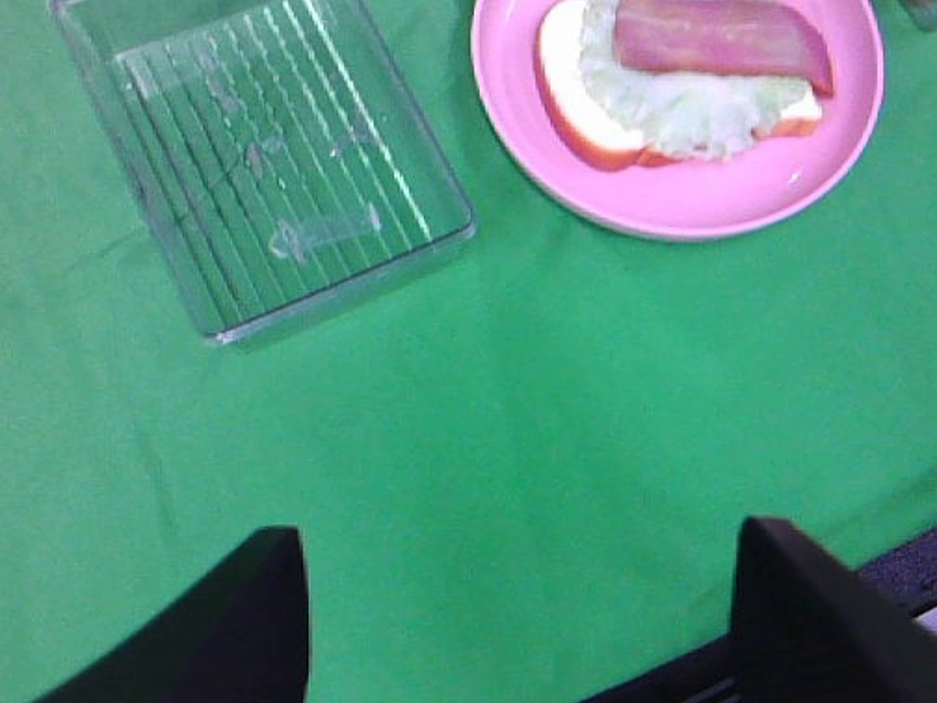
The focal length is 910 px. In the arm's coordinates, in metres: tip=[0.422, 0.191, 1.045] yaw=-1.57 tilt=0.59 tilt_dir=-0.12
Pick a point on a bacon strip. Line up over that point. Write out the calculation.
Bacon strip: pixel (737, 34)
Spot straight below the gripper: (446, 560)
Offset right in the image ≈ 0.140 m
Offset up in the image ≈ 0.263 m
Image right, in the arm's axes = (cos(yaw), sin(yaw)) = (cos(-1.57), sin(-1.57)) = (0.001, -1.000)
Image up, in the arm's axes = (-sin(yaw), cos(yaw)) = (1.000, 0.001)
Move = offset right * image right + offset up * image up = 0.140 * (0.001, -1.000) + 0.263 * (1.000, 0.001) = (0.263, -0.140) m
Target = tip + move = (0.422, 0.191) + (0.263, -0.140) = (0.685, 0.051) m
Length of the move = sqrt(0.263^2 + (-0.140)^2) = 0.298 m
Already lined up (within 0.02 m)? 0.298 >= 0.02, so no
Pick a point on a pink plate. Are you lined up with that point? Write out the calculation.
Pink plate: pixel (683, 201)
Spot straight below the gripper: (446, 560)
Offset right in the image ≈ 0.116 m
Offset up in the image ≈ 0.180 m
Image right, in the arm's axes = (cos(yaw), sin(yaw)) = (cos(-1.57), sin(-1.57)) = (0.001, -1.000)
Image up, in the arm's axes = (-sin(yaw), cos(yaw)) = (1.000, 0.001)
Move = offset right * image right + offset up * image up = 0.116 * (0.001, -1.000) + 0.180 * (1.000, 0.001) = (0.180, -0.116) m
Target = tip + move = (0.422, 0.191) + (0.180, -0.116) = (0.602, 0.075) m
Length of the move = sqrt(0.180^2 + (-0.116)^2) = 0.214 m
Lined up (within 0.02 m)? 0.214 >= 0.02, so no
